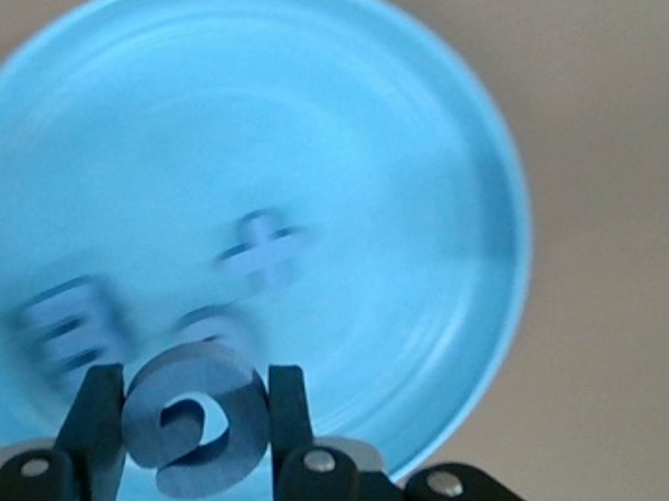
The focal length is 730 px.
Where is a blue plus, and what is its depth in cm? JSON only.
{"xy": [264, 257], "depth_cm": 25.2}
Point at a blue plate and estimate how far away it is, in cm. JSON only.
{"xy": [247, 150], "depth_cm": 24.6}
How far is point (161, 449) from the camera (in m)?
0.149
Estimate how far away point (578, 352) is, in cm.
28.3
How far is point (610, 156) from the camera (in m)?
0.266
